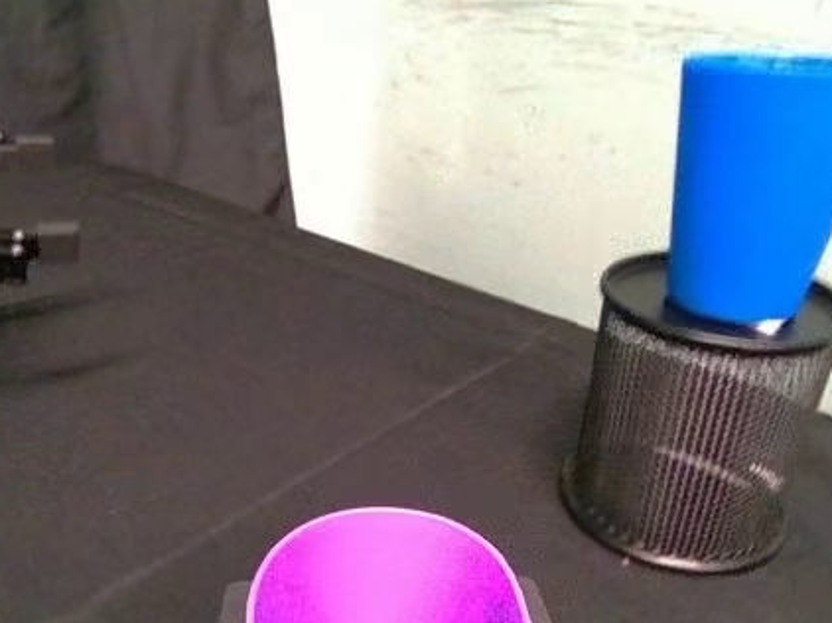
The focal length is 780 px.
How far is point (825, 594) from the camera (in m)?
0.279
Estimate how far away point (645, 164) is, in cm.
69.6
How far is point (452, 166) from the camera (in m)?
0.868
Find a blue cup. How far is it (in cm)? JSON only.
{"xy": [779, 131], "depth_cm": 22.8}
